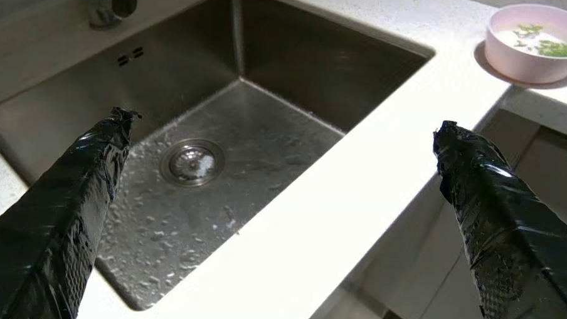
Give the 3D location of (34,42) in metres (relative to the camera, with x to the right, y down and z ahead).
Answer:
(-0.388, -0.182, 0.600)

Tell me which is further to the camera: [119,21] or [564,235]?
[119,21]

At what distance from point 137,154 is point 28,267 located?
2.285 ft

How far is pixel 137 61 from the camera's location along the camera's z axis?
2.178ft

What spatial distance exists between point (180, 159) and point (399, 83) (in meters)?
0.386

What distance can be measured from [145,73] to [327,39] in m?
0.313

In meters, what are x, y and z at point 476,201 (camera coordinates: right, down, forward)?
(0.049, 0.011, 0.111)

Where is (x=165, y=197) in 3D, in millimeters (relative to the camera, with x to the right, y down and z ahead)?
(-198, 62, 669)

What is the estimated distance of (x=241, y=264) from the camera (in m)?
0.347

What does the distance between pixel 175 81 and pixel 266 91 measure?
193 mm

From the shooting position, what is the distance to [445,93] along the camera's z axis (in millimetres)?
502

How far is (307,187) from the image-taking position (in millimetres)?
403

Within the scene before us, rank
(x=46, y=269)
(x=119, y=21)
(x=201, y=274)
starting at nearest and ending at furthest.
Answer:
1. (x=46, y=269)
2. (x=201, y=274)
3. (x=119, y=21)

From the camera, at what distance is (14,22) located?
57.5cm

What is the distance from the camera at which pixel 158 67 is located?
0.705m

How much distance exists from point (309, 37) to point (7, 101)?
47.4cm

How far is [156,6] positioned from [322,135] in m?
0.369

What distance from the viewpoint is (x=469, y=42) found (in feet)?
1.897

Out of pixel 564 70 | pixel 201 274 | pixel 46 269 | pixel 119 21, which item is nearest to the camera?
pixel 46 269

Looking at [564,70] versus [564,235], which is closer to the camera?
[564,235]

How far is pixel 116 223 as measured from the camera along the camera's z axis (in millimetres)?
622

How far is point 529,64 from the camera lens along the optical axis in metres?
0.500

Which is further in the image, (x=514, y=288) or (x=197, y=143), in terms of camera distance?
(x=197, y=143)
